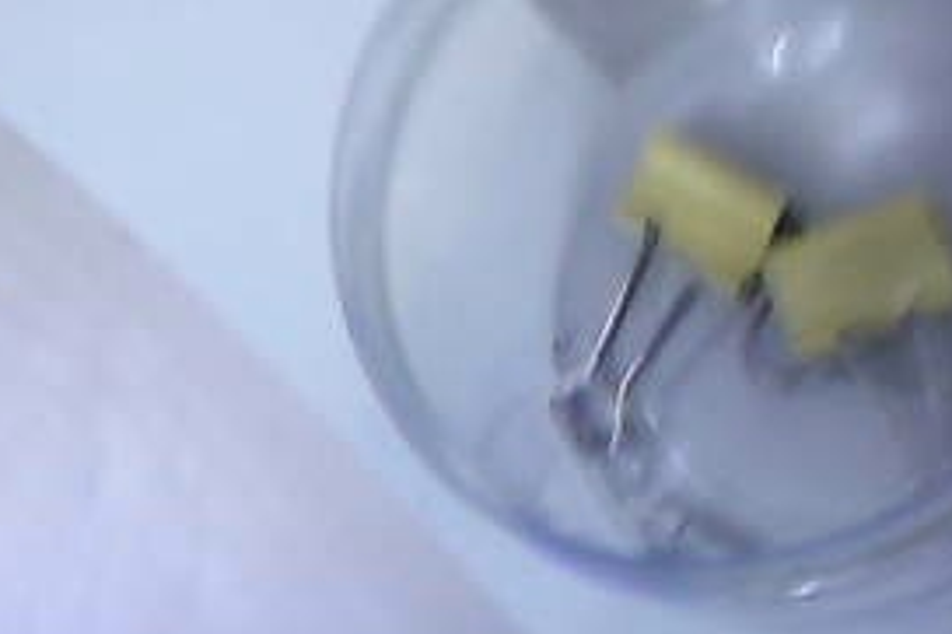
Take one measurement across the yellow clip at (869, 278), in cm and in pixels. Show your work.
True size ≈ 1.7 cm
Edges: (847, 219), (888, 330)
Apparent size = sqrt((888 - 847)^2 + (330 - 219)^2) = 118 px
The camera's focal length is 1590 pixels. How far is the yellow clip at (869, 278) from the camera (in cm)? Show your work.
Distance = focal length * true size / apparent size = 1590 * 1.7 / 118 = 22.9 cm
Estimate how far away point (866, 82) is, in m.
0.25
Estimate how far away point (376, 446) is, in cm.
26.1
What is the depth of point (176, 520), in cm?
34.3
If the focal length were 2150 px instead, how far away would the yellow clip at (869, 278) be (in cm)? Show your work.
Distance = focal length * true size / apparent size = 2150 * 1.7 / 118 = 31.0 cm
